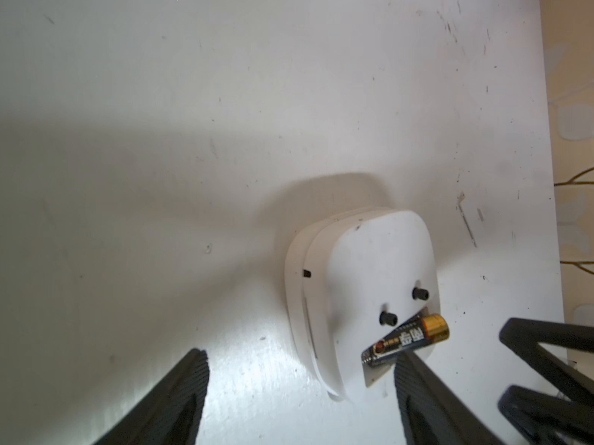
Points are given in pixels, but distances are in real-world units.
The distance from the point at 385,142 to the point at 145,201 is 6.2in.
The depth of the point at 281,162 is 5.4in.
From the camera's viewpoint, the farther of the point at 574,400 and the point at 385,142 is the point at 385,142.
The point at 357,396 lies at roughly 4.6in from the camera.
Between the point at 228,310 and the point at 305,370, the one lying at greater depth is the point at 305,370.
